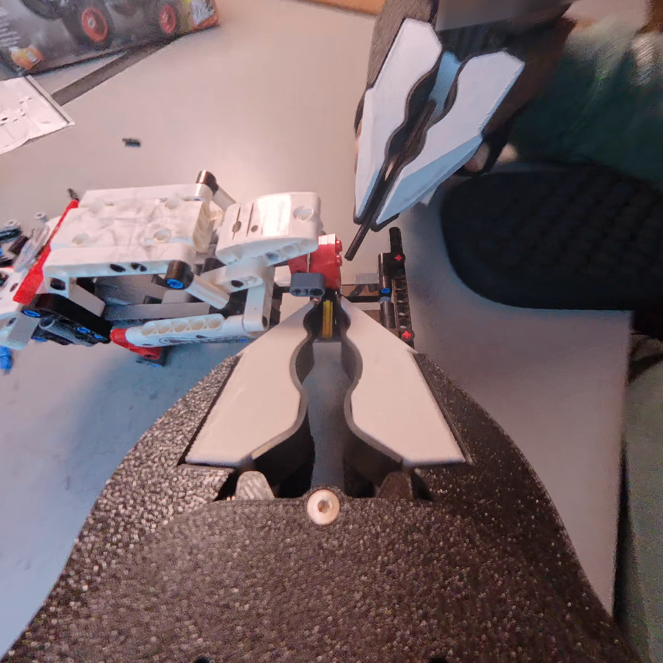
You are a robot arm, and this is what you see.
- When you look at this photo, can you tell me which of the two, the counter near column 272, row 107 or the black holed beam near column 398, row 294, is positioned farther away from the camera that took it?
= counter
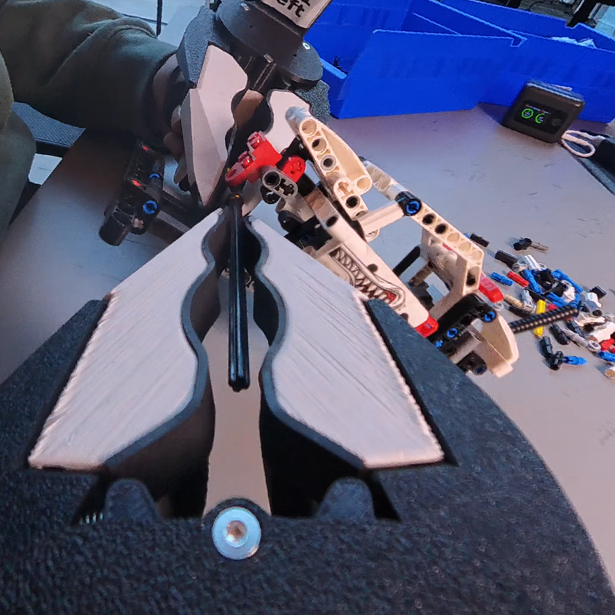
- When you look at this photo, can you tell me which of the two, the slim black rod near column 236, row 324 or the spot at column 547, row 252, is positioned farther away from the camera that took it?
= spot at column 547, row 252
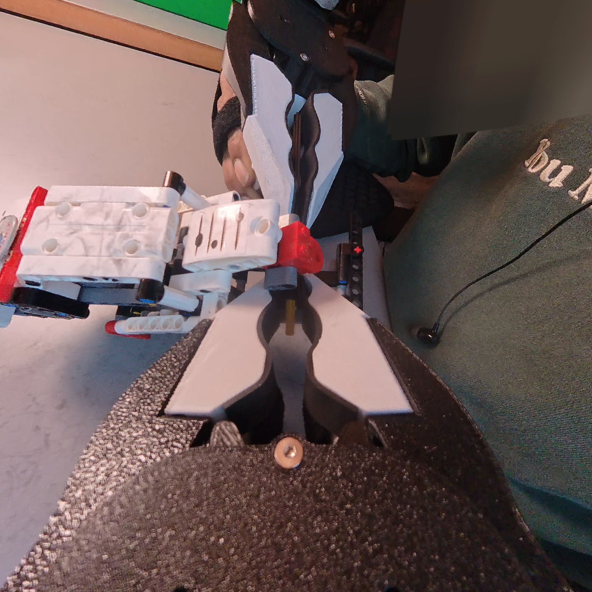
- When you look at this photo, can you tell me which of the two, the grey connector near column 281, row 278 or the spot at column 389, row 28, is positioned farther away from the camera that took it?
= spot at column 389, row 28
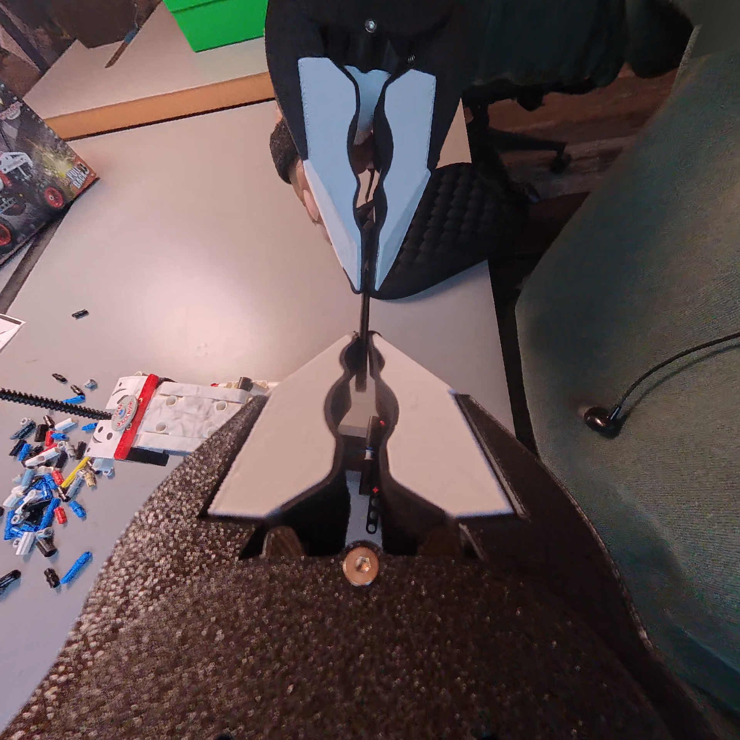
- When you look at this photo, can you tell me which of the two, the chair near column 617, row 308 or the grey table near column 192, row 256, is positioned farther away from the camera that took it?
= grey table
